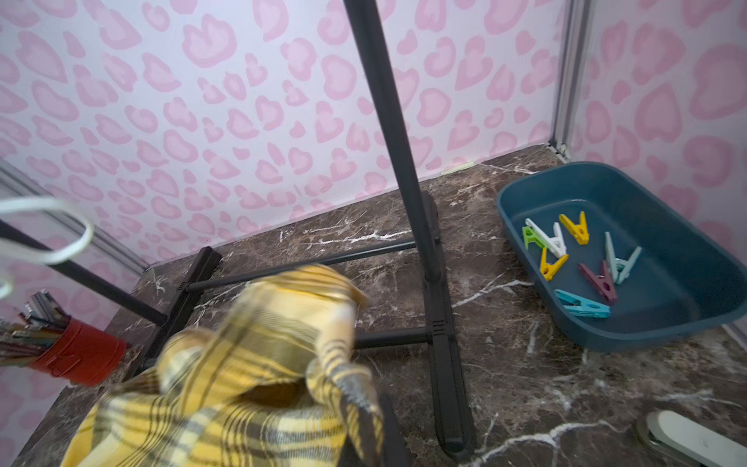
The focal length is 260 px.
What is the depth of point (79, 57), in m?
0.47
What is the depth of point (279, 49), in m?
0.47
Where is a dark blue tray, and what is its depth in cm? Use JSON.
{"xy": [646, 194], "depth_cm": 32.4}
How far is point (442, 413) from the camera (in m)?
0.28
